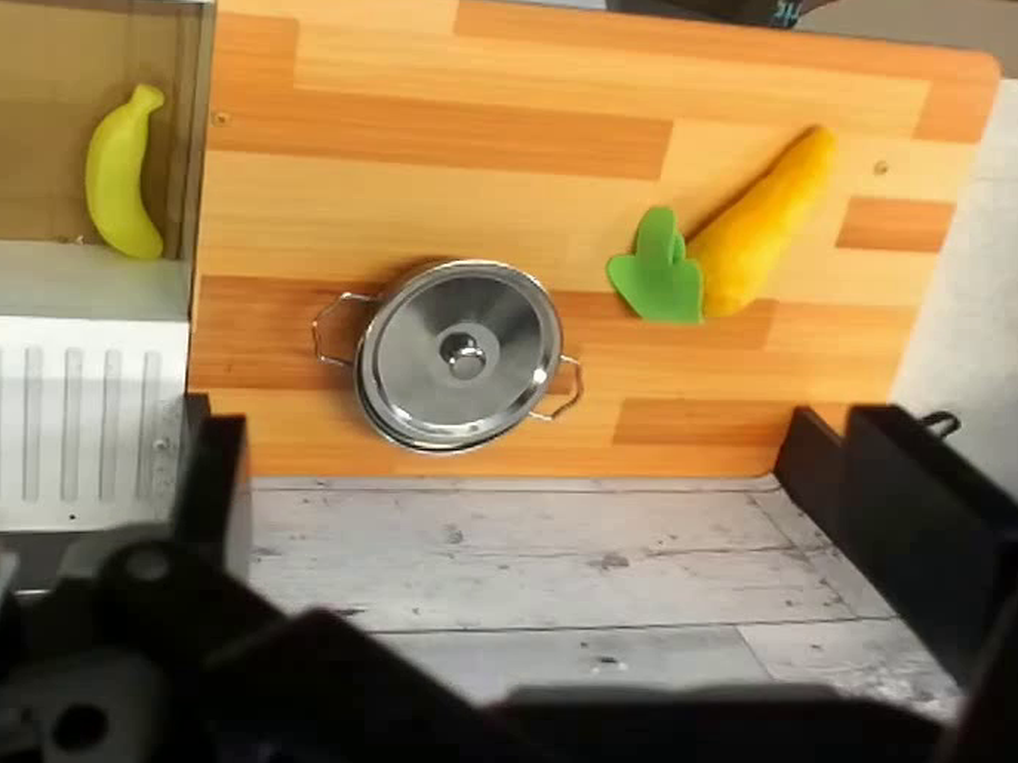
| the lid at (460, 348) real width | 10.3 cm. |
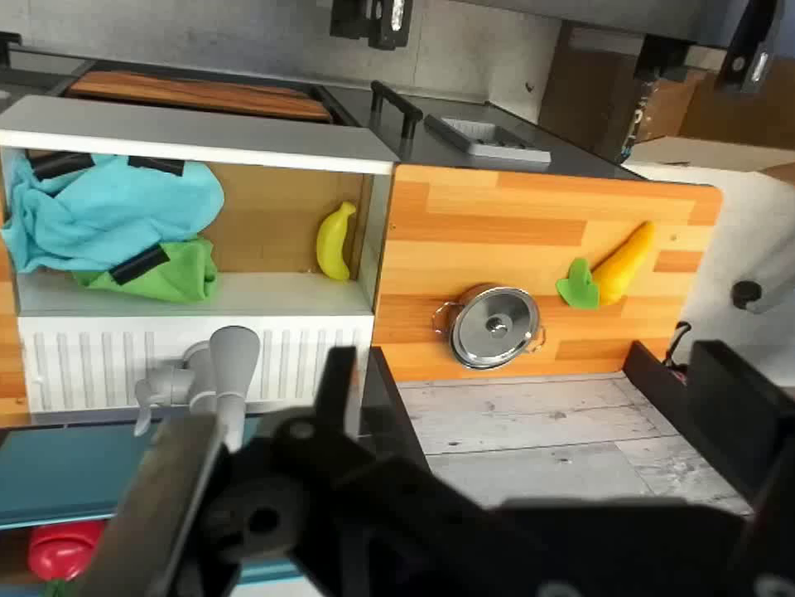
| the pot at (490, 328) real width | 10.5 cm. |
